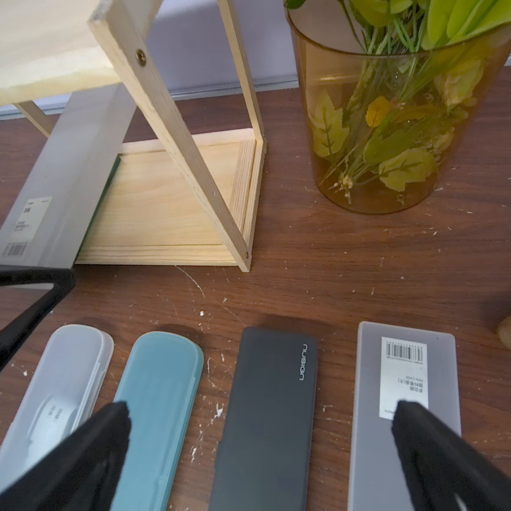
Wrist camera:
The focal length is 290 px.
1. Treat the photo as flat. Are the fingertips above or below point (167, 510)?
Above.
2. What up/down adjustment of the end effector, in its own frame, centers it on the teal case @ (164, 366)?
Down 12.8 centimeters.
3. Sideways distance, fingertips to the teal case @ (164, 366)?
Left 8.2 centimeters.
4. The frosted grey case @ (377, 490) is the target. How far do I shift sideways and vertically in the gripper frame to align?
Right 8.8 centimeters / down 13.4 centimeters.
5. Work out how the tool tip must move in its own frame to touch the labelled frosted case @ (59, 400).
Left 19.5 centimeters / down 16.8 centimeters / forward 13.8 centimeters.
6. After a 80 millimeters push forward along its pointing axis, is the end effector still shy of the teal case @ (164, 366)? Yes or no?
Yes.
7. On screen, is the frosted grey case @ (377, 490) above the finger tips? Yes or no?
No.
